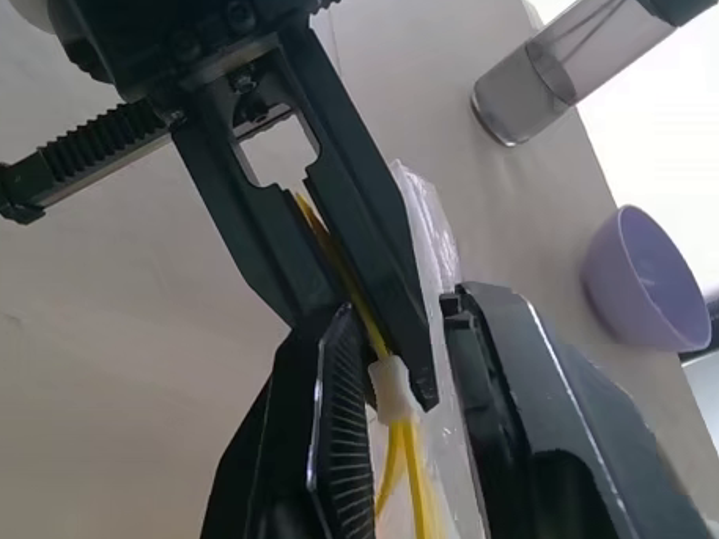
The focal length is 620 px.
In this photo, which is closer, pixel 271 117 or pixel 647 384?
pixel 271 117

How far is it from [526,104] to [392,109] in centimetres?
15.1

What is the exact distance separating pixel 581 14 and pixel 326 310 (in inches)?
17.85

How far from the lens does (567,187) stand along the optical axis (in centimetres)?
59.2

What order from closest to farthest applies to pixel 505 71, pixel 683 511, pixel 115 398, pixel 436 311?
1. pixel 683 511
2. pixel 436 311
3. pixel 115 398
4. pixel 505 71

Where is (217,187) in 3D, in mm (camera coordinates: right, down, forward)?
(-27, -16, 120)

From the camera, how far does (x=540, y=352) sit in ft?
0.237

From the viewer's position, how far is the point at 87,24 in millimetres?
103

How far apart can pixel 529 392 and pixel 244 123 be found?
8.2cm

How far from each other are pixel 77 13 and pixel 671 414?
574 millimetres

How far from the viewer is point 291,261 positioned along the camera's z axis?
11.9 cm

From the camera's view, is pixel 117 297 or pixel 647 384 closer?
pixel 117 297

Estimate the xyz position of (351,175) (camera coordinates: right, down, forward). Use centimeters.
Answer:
(-0.1, -1.8, 11.9)

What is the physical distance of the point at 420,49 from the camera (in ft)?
1.568

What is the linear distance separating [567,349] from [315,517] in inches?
1.37

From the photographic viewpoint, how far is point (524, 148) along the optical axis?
1.811 feet

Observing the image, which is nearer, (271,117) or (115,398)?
(271,117)

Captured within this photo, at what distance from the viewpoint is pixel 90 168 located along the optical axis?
0.418 feet

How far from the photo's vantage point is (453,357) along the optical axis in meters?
0.078

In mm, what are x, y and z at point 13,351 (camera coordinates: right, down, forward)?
(-102, 24, 181)

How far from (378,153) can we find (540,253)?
1.274ft

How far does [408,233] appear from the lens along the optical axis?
10.6cm

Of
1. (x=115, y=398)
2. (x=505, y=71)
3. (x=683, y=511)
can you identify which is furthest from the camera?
(x=505, y=71)
